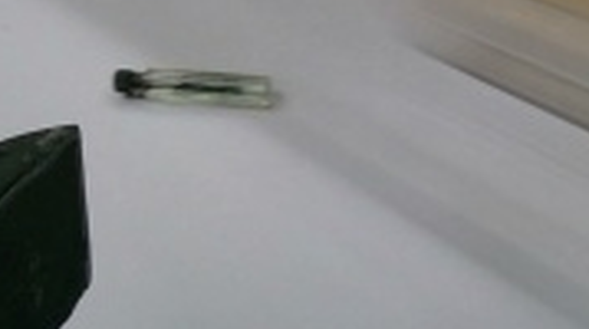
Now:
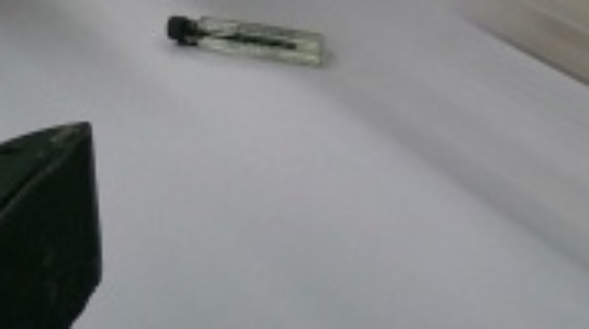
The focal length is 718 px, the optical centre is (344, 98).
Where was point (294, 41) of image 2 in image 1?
[241, 85]
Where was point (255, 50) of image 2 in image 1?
[203, 98]
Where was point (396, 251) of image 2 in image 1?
[353, 297]
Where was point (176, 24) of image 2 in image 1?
[122, 78]
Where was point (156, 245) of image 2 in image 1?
[117, 313]
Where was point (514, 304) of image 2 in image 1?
out of view
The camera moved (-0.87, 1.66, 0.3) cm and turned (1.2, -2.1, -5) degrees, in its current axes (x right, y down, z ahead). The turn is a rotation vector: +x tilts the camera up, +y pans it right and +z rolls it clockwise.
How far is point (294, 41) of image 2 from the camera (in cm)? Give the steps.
In image 1: (241, 85)
Lens distortion: small
Without the rotation = (241, 85) rotated by (-1.2, 2.1, 5) degrees = (269, 92)
Shift in y = 92 - 41 = 51 px
Pixels from centre = 92 - 98 = -6 px
Depth = (focal length * move down - pixels from centre * move ahead) / shift = (718 * 1.66 - (-6) * 0.3) / 51 = (1191.88 - (-1.8)) / 51 = 1193.68 / 51 = 23.4 cm
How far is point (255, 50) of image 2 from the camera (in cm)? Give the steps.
In image 1: (203, 98)
Lens distortion: small
Without the rotation = (203, 98) rotated by (-1.2, 2.1, 5) degrees = (230, 102)
Shift in y = 102 - 50 = 52 px
Pixels from centre = 102 - 98 = 4 px
Depth = (focal length * move down - pixels from centre * move ahead) / shift = (718 * 1.66 - 4 * 0.3) / 52 = (1191.88 - 1.2) / 52 = 1190.68 / 52 = 22.9 cm
